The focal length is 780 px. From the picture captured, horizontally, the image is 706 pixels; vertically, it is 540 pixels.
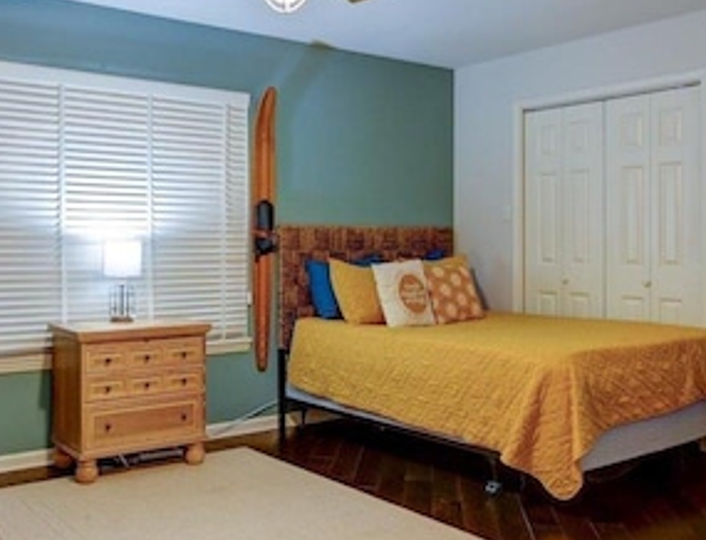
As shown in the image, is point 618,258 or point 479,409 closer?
point 479,409

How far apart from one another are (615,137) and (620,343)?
1758 millimetres

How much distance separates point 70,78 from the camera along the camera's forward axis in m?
4.07

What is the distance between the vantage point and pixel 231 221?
4759 mm

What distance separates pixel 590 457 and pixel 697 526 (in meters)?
0.50

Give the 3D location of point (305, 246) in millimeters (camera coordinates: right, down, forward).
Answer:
(-321, -155, 5060)

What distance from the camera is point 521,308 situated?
559 cm

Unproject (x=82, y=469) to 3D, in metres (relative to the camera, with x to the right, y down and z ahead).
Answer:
(-1.32, 0.97, 3.71)

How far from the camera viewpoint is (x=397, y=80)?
5634 millimetres

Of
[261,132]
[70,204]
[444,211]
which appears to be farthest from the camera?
[444,211]

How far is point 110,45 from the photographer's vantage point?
4237 millimetres

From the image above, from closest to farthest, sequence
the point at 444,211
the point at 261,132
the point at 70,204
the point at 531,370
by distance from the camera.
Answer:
the point at 531,370 → the point at 70,204 → the point at 261,132 → the point at 444,211

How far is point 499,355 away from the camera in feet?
11.9

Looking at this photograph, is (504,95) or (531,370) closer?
(531,370)

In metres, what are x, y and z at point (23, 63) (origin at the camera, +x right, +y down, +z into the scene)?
(-1.73, -1.09, 3.93)

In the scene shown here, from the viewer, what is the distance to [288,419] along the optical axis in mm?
5033

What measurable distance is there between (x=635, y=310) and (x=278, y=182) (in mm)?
2357

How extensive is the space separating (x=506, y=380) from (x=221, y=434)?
1930 mm

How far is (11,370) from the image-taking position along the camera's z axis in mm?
3930

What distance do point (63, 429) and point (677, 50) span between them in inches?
160

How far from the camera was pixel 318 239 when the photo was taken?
5.13m

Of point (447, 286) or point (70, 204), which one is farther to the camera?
point (447, 286)

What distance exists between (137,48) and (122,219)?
983 millimetres
